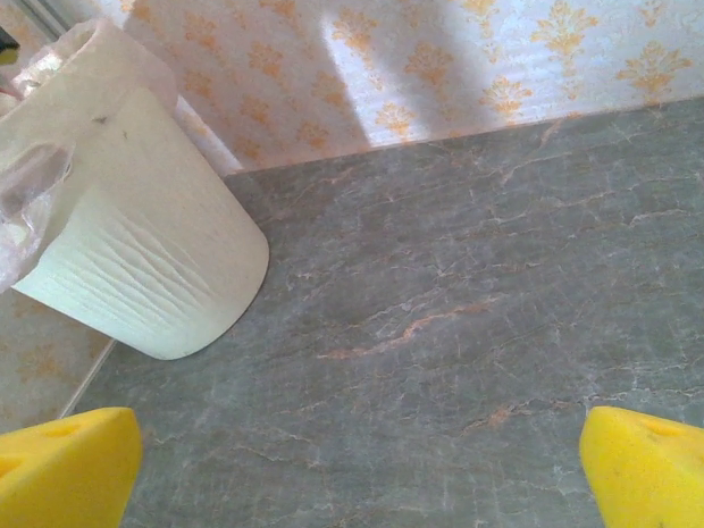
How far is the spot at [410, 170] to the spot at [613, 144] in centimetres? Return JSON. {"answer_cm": 22.5}
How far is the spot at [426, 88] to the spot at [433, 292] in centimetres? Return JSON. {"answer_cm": 26.0}
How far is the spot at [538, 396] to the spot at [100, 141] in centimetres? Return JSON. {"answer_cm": 40.4}
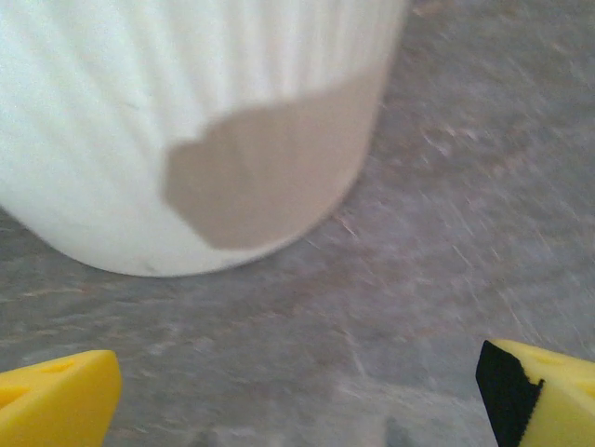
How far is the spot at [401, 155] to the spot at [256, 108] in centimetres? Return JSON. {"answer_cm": 14.3}
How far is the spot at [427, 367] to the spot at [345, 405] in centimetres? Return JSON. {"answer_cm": 3.7}
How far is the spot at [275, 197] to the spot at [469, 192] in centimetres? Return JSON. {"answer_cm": 12.2}
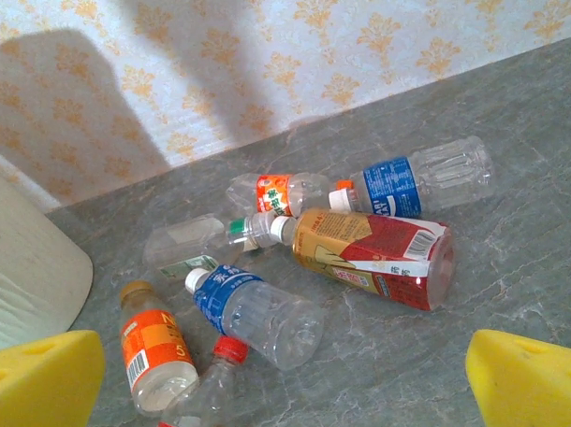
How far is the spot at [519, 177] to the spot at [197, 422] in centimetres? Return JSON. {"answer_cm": 38.4}
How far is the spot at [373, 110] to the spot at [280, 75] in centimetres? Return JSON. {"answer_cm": 15.1}
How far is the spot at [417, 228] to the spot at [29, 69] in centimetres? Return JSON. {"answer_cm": 59.6}
